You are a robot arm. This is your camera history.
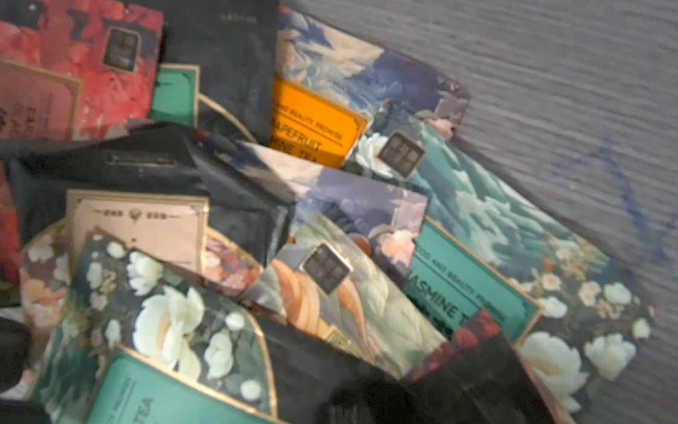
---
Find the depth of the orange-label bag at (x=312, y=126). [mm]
105 millimeters, roughly.
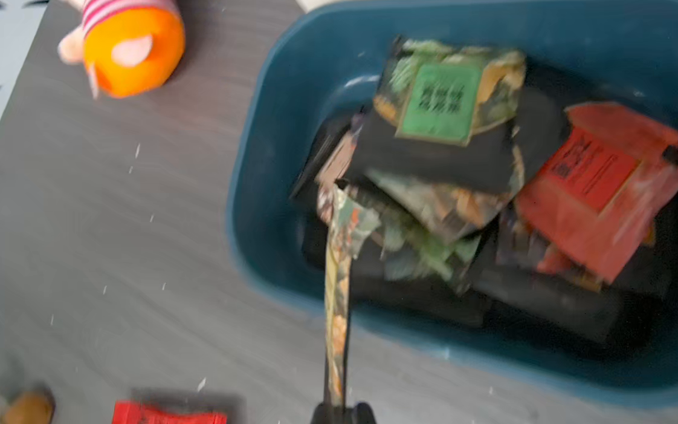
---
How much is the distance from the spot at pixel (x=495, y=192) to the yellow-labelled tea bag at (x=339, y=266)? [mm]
About 106 millimeters, straight-line.
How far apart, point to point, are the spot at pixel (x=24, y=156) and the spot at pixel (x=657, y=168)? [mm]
Roughly 581 millimeters.
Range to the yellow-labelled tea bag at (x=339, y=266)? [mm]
109 millimeters.
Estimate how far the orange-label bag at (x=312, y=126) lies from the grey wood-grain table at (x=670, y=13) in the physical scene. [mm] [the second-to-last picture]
Around 91 millimeters.
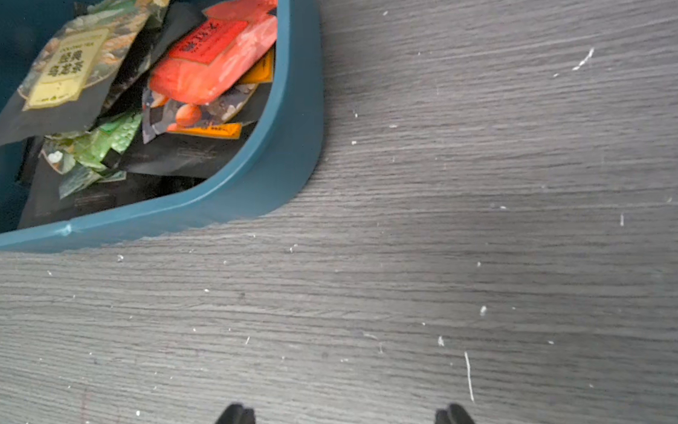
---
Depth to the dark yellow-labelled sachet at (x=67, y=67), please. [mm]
About 213 millimeters from the camera.
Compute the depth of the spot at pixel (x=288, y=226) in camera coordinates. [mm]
I'd estimate 211 millimeters.
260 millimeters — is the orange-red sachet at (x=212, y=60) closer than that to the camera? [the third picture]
Yes.
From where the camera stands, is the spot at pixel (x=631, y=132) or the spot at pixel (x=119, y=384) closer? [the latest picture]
It's the spot at pixel (x=631, y=132).
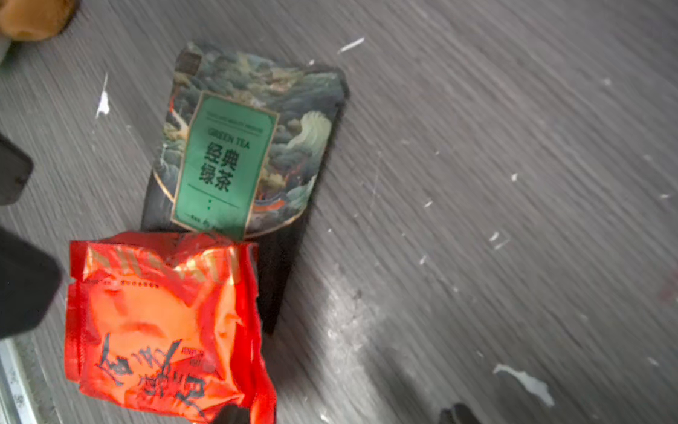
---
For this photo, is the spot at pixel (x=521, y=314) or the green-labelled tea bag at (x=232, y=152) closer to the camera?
The spot at pixel (x=521, y=314).
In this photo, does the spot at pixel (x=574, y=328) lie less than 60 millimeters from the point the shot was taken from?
No.
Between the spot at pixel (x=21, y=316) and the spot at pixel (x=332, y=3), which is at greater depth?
The spot at pixel (x=332, y=3), I'd say.
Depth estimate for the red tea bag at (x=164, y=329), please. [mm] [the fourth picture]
136 millimeters or so.
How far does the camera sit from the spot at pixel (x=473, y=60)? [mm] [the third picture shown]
191 millimeters or so.
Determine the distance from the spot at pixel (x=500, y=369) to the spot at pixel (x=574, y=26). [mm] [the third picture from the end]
roughly 152 millimeters
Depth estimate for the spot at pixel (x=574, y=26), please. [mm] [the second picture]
Maybe 186 millimeters.
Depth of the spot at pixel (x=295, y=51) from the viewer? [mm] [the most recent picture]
It's roughly 146 millimeters from the lens.
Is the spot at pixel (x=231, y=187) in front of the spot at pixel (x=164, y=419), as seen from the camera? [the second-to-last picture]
Yes.
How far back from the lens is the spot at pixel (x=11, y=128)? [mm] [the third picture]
Roughly 211 millimeters from the viewpoint.
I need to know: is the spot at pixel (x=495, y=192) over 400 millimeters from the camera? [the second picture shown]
No.
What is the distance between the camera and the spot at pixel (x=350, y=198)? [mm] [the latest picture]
Approximately 133 millimeters.
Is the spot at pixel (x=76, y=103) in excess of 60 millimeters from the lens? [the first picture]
Yes.
